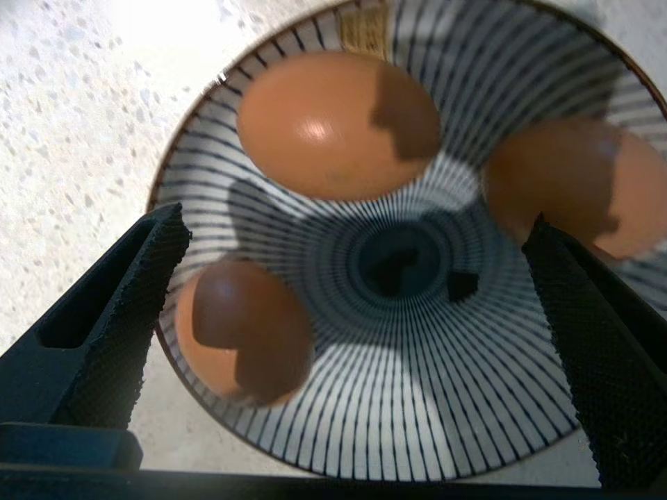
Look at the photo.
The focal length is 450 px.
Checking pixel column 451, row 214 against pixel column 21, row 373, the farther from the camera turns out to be pixel column 451, row 214.
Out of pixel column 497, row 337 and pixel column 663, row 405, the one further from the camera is pixel column 497, row 337.
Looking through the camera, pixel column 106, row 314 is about 0.080 metres away.
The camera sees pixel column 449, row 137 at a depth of 0.159 metres.
